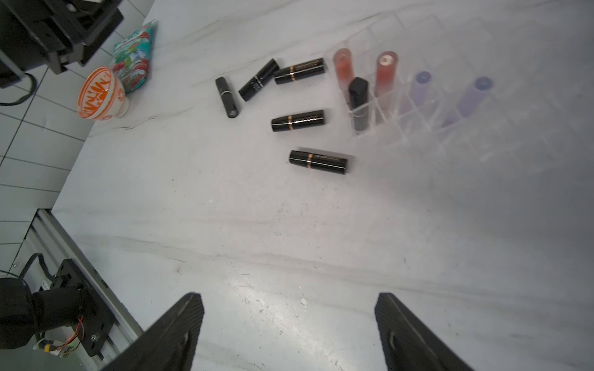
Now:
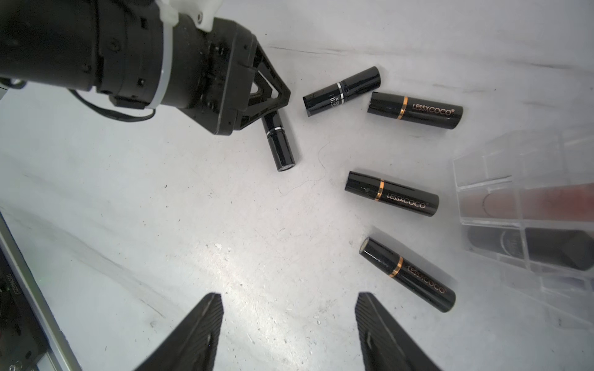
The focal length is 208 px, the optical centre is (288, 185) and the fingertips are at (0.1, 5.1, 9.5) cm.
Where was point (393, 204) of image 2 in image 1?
[303, 126]
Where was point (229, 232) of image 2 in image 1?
[214, 189]
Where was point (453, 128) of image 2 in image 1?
[325, 71]
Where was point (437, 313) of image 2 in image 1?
[344, 177]
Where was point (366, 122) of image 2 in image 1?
[279, 90]
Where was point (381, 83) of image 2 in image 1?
[279, 66]
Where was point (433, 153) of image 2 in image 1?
[321, 90]
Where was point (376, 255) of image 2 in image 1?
[297, 157]
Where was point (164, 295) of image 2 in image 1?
[182, 248]
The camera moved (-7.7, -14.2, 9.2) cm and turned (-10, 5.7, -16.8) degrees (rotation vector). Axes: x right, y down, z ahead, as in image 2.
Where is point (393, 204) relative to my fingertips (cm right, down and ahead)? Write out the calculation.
In image 1: (303, 126)
Lens distortion: small
Corrected for the turn = (303, 126) rotated by (10, -5.7, 16.8) degrees = (306, 90)
Shift in y = 90 - 204 = -114 px
Pixels from centre = 90 - 185 = -95 px
Depth = (focal length * move down - pixels from centre * move ahead) / shift = (208 * (-14.2) - (-95) * 9.2) / (-114) = (-2953.6 - (-874)) / (-114) = -2079.6 / (-114) = 18.2 cm
Right of the camera = (x - centre x) * depth / focal length = (393 - 288) * 18.2 / 208 = 9.2 cm
Down from the camera = (y - centre y) * depth / focal length = (204 - 185) * 18.2 / 208 = 1.7 cm
Offset = (right, down, depth) - fingertips = (9.2, 1.7, 18.2) - (0.1, 5.1, 9.5) = (9.1, -3.4, 8.7) cm
If I closed now, would that point be between the fingertips? no
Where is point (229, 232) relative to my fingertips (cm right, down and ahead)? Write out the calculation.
In image 1: (214, 189)
Lens distortion: small
Corrected for the turn = (214, 189) rotated by (10, -5.7, 16.8) degrees = (196, 126)
Shift in y = 126 - 232 = -106 px
Pixels from centre = 126 - 185 = -59 px
Depth = (focal length * move down - pixels from centre * move ahead) / shift = (208 * (-14.2) - (-59) * 9.2) / (-106) = (-2953.6 - (-542.8)) / (-106) = -2410.8 / (-106) = 22.7 cm
Right of the camera ~ -6.4 cm
Down from the camera ~ 4.7 cm
Offset = (right, down, depth) - fingertips = (-6.4, 4.7, 22.7) - (0.1, 5.1, 9.5) = (-6.5, -0.4, 13.2) cm
If I closed now, would that point be between the fingertips? no
